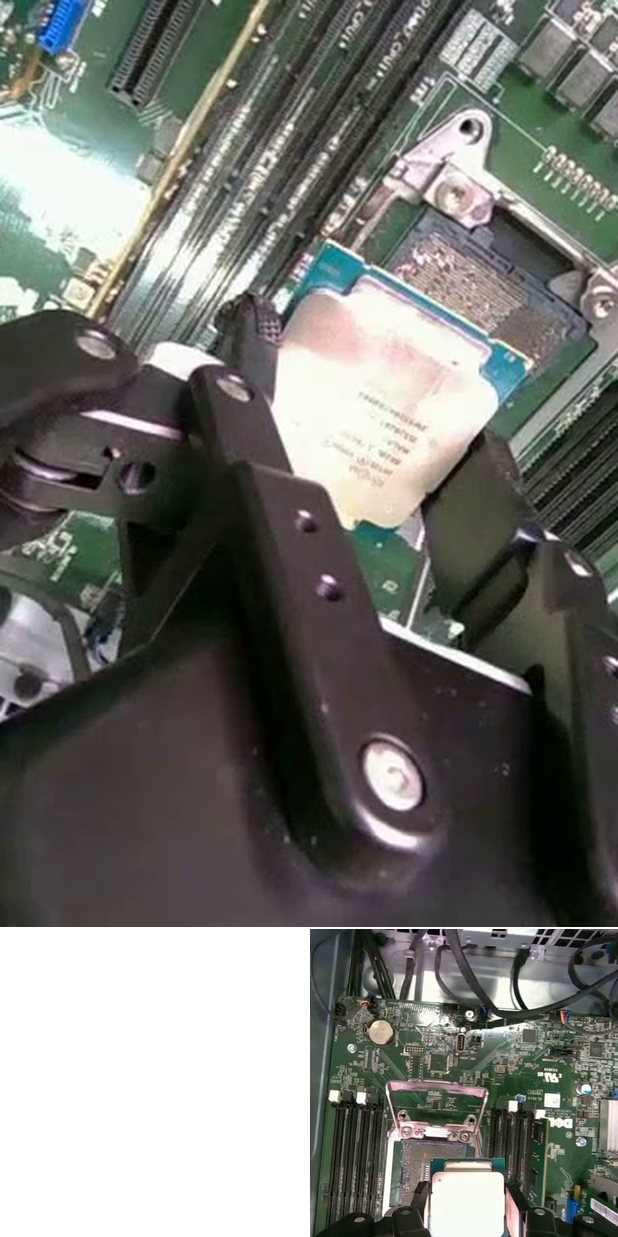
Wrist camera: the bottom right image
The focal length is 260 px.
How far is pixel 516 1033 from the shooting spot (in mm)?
218

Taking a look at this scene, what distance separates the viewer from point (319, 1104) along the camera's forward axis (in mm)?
195

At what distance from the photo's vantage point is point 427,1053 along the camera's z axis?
0.211 m

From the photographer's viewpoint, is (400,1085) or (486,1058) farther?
(486,1058)

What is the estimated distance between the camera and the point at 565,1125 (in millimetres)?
215

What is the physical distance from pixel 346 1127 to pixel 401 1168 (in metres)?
0.055

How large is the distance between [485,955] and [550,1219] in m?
0.218

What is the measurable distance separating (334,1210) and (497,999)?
0.225m

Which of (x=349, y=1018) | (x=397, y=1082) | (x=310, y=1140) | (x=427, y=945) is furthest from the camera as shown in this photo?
(x=427, y=945)

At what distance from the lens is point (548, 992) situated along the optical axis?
0.773 ft

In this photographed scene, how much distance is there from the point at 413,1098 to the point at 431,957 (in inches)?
5.13

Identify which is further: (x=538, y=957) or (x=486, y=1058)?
(x=538, y=957)

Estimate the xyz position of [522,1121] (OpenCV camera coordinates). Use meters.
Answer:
(0.047, 0.031, 0.207)

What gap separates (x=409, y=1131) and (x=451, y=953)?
0.163m

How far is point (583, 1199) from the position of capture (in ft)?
0.634

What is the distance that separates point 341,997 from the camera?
8.18 inches

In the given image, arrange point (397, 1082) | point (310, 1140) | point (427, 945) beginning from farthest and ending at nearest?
point (427, 945) > point (310, 1140) > point (397, 1082)

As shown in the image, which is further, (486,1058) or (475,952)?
(475,952)

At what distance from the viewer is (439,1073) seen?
8.31 inches

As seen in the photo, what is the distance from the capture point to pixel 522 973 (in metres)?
0.235

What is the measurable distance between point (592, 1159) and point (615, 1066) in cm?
8.1

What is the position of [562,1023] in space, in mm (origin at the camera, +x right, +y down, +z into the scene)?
(84, -51, 221)

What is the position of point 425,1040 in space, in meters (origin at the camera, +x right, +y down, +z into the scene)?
(-0.032, -0.035, 0.212)
